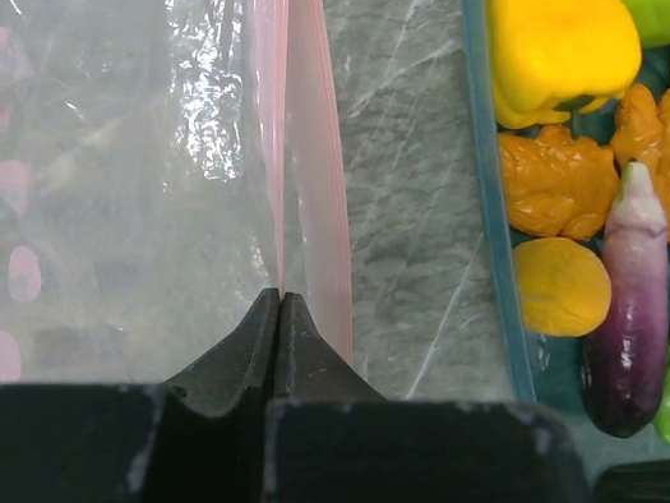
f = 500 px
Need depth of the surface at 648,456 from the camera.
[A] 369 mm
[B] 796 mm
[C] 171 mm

A

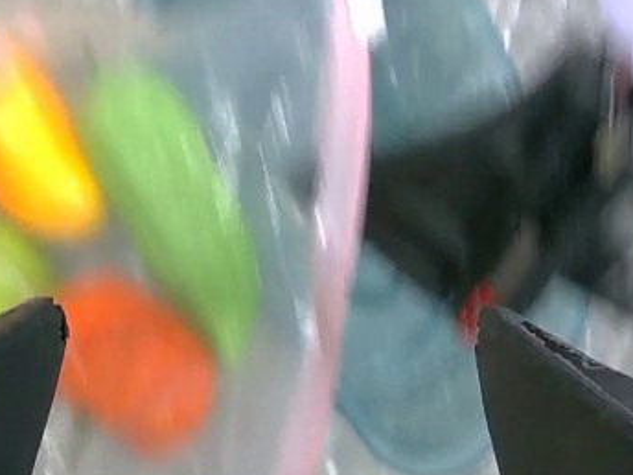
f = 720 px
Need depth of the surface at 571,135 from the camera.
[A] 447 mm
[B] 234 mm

B

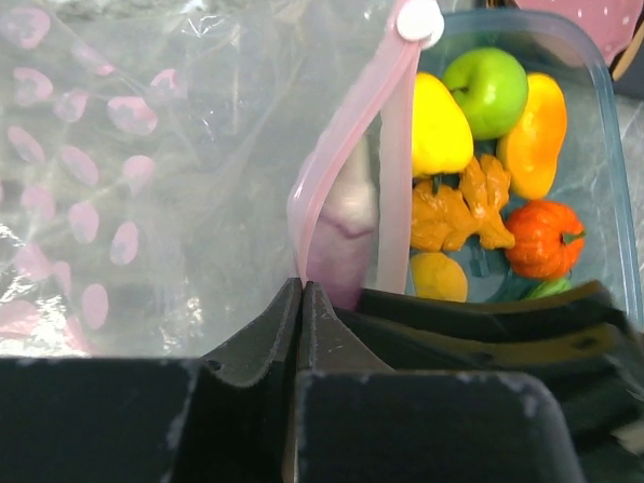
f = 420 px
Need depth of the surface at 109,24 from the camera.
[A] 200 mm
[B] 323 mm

B

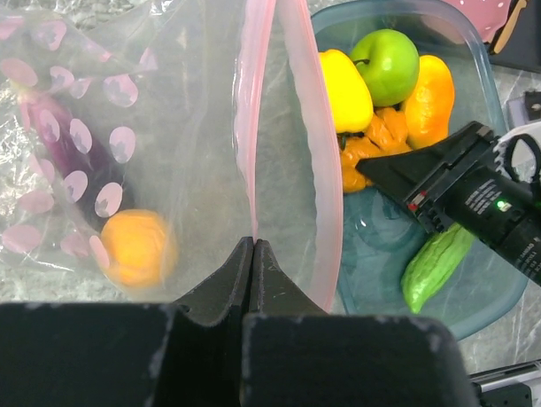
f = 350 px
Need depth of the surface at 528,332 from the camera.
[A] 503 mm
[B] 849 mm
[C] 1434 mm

A

